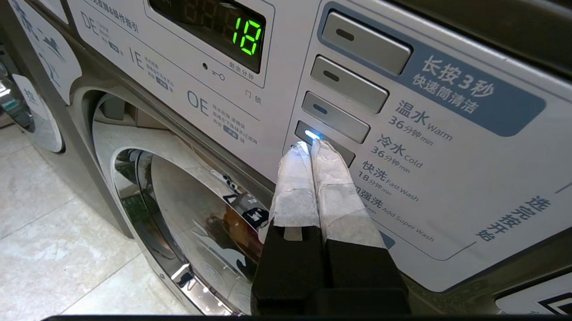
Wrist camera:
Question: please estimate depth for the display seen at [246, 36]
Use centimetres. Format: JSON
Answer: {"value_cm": 12.3}

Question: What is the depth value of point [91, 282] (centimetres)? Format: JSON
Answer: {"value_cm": 88.9}

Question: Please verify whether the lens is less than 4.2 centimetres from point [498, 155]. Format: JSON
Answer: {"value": false}

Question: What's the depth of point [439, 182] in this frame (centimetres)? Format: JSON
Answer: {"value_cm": 10.9}

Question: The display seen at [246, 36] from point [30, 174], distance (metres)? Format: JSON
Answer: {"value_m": 1.353}

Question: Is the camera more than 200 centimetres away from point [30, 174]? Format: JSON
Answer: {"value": false}

